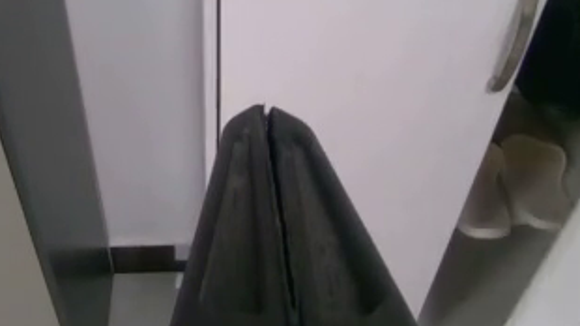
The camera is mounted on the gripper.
<question>Assuming x increases rightward, does the white slipper at (537, 158) have a larger x-coordinate than the image's centre pixel?</question>
<answer>yes</answer>
<question>Is it false that the white slipper at (537, 158) sits left of the photo's centre?</question>
<answer>yes</answer>
